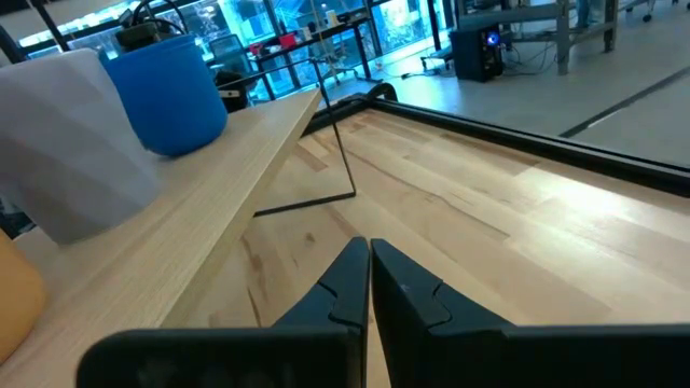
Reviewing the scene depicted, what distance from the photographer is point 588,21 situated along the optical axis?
3.296 meters

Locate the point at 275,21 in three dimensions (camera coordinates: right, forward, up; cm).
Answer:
(-74.0, 378.9, 188.3)

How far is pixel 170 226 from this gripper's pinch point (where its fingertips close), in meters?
0.134

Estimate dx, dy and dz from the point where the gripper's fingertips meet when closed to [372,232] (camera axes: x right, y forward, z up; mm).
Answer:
(21, 271, -23)

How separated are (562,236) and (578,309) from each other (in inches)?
3.09

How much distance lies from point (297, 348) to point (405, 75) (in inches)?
177.40

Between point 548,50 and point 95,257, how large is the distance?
4226 millimetres

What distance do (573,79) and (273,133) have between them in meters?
3.280

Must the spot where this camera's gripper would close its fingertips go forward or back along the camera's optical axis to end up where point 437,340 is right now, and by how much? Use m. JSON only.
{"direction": "back", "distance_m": 0.052}

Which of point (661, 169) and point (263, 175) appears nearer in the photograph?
point (263, 175)

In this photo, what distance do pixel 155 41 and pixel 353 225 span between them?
422 millimetres

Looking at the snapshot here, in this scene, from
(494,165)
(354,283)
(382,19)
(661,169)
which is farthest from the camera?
(382,19)

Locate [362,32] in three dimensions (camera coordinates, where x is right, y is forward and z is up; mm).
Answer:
(233, 4233, 1957)

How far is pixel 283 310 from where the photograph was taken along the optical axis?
0.319 metres

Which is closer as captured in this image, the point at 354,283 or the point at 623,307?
the point at 354,283

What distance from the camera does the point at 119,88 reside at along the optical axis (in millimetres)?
283

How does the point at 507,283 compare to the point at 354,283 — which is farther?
the point at 507,283

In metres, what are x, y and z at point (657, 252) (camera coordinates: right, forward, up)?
(0.235, 0.260, -0.044)

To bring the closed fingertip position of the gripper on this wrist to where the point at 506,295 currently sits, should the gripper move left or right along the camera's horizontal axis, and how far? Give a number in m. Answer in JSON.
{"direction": "right", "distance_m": 0.112}

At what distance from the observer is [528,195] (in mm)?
357

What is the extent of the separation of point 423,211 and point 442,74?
3.962 meters

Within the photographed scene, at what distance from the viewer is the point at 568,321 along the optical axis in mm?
232

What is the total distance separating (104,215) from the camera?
21.5cm

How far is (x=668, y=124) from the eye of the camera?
1.893m

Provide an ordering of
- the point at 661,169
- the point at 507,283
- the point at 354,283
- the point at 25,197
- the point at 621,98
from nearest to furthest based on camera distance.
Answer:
the point at 354,283 → the point at 25,197 → the point at 507,283 → the point at 661,169 → the point at 621,98

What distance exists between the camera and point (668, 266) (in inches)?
9.79

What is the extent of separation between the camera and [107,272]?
0.555 ft
